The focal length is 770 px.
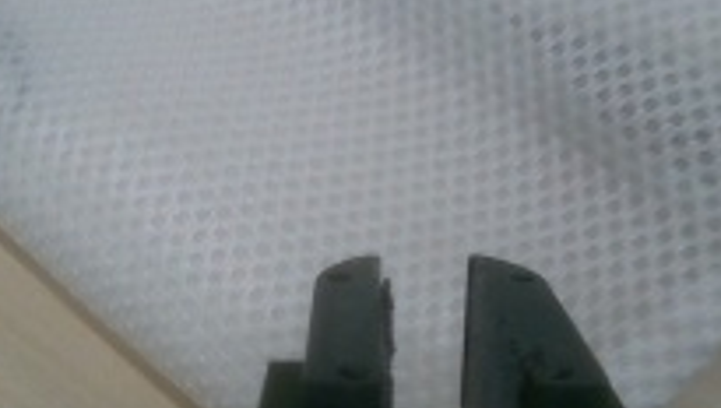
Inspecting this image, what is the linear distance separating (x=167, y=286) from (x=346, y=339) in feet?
0.211

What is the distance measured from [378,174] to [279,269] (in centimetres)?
2.6

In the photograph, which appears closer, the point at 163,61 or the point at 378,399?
the point at 378,399

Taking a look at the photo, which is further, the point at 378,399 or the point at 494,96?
the point at 494,96

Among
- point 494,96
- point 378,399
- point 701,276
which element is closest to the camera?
point 378,399

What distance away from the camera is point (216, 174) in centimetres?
14.9

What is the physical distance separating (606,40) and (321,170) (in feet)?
0.198

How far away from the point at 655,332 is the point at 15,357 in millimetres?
121

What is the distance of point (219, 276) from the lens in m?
0.135

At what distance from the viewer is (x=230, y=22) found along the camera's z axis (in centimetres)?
16.8

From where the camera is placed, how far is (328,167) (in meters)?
0.147

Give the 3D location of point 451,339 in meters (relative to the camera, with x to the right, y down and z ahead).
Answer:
(0.015, 0.022, 0.124)

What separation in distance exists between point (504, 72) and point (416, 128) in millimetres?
21

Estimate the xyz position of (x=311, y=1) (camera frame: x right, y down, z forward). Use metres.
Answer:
(-0.011, -0.043, 0.167)

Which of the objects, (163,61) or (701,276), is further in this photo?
(163,61)

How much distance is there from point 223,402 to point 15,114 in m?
0.078

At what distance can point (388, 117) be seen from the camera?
0.151 meters

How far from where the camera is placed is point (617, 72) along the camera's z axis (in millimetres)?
147

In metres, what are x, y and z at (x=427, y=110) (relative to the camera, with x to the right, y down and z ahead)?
(0.013, -0.018, 0.151)

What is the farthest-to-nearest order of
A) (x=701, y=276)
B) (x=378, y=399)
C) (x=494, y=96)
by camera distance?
1. (x=494, y=96)
2. (x=701, y=276)
3. (x=378, y=399)

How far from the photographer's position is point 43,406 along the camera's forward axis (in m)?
0.147

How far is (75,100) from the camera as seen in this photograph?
0.161 metres

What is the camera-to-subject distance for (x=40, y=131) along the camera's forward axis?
0.155 metres
